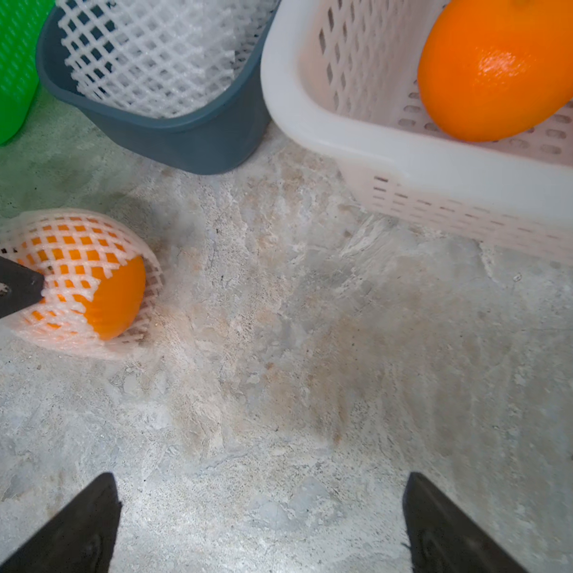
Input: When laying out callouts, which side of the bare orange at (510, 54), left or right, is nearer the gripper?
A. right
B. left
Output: B
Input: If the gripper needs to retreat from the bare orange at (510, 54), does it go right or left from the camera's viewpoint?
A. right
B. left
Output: B
